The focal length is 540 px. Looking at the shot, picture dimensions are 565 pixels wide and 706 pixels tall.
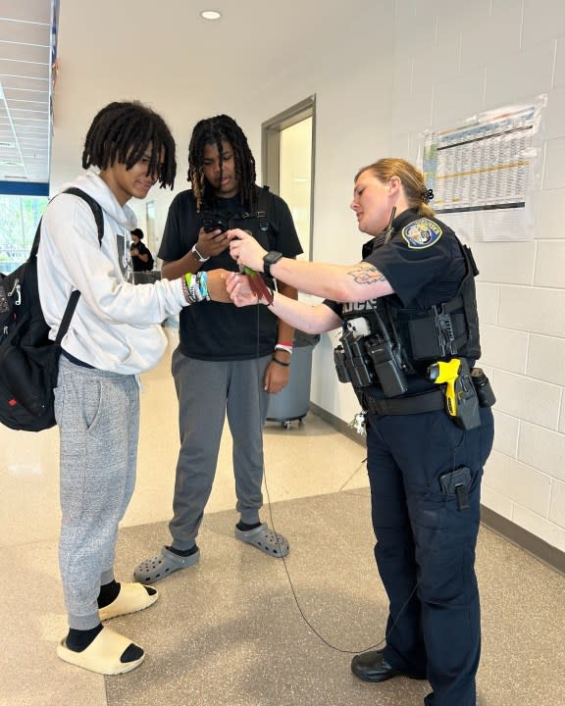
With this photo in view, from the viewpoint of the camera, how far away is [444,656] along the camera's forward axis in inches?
54.0

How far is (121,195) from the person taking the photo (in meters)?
1.59

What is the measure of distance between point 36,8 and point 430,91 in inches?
112

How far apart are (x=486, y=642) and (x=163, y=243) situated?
1.88 meters

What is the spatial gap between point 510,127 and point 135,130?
168cm

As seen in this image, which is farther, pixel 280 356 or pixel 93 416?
pixel 280 356

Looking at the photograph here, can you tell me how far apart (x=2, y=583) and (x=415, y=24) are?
335 centimetres

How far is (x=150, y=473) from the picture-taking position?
3227 mm

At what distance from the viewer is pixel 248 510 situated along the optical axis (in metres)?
2.39

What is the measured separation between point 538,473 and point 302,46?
3285 mm

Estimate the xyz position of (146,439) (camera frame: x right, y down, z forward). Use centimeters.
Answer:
(-96, 62, 381)

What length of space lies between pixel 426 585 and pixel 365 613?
0.68 metres

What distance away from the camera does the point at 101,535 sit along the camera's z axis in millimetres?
1596

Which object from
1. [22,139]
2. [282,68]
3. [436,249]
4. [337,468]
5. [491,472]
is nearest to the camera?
[436,249]

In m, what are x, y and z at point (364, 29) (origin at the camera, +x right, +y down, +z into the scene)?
(0.52, -2.05, 3.40)

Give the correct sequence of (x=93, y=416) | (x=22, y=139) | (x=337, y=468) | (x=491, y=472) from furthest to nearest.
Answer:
(x=22, y=139)
(x=337, y=468)
(x=491, y=472)
(x=93, y=416)

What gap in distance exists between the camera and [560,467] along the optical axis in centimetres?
226

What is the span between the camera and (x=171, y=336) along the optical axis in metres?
7.86

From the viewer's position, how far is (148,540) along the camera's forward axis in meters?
2.46

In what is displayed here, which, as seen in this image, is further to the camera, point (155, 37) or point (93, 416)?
point (155, 37)

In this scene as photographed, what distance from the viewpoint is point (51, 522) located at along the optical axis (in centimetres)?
262

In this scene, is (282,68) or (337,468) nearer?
(337,468)

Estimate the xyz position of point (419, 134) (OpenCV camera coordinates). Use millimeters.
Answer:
(743, -1185, 2918)
